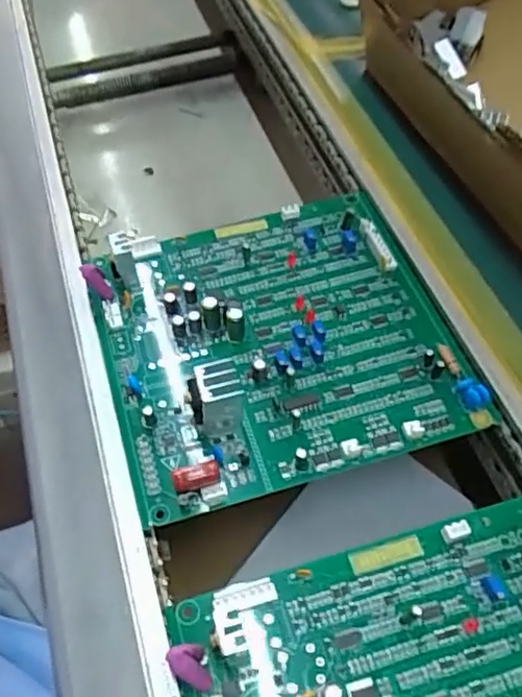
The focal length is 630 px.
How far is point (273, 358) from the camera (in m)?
0.34
